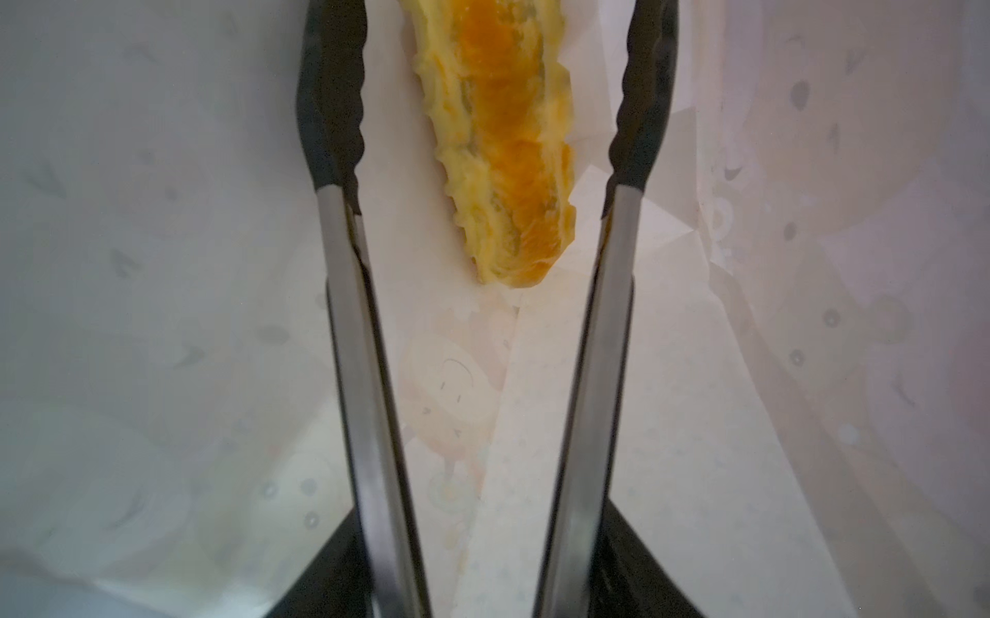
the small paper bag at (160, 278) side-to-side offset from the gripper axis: left 0.11m
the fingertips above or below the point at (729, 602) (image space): above
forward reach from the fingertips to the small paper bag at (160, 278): 0.05m
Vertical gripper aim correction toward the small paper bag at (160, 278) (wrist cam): up
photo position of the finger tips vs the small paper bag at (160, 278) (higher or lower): lower
